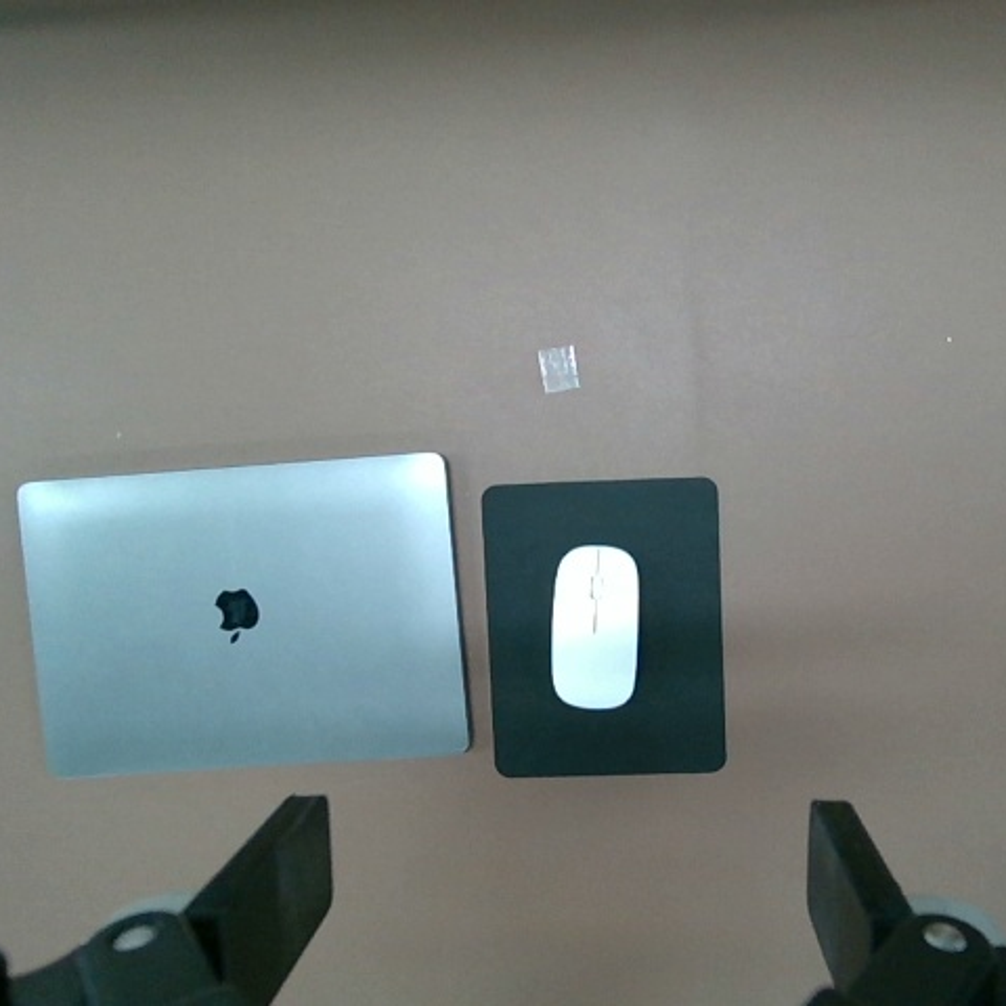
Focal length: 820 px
In the camera's image, would moving the silver laptop straight to the right head it toward the mouse?

Yes.

After the wrist spins the camera half a turn around its viewing axis, where would the mouse be relative to the silver laptop: right or left?

Left.

If you rescaled a life-size picture of the silver laptop to the real size of the mouse, would it get smaller?

Yes.

For a product photo, which of the mouse or the silver laptop would need the bigger light tent?

The silver laptop.

